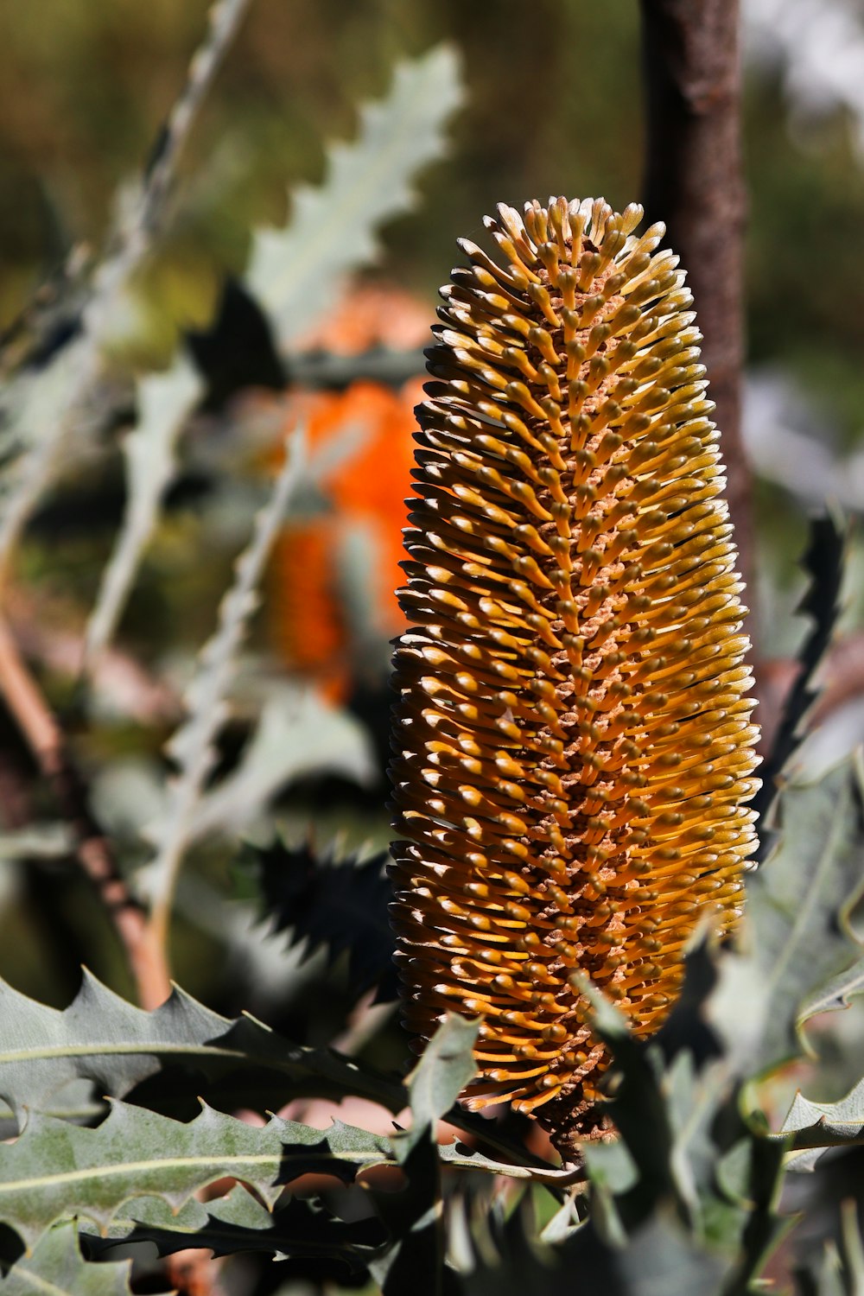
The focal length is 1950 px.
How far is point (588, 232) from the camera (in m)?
0.258
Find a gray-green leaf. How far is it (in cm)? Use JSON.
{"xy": [355, 196], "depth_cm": 40.0}
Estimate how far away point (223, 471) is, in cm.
45.3
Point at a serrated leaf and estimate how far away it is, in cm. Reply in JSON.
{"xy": [212, 694], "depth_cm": 34.7}
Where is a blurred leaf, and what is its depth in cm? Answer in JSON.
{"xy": [810, 653], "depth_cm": 29.0}
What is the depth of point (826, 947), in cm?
21.5
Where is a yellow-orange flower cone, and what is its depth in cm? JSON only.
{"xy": [568, 658], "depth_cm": 25.1}
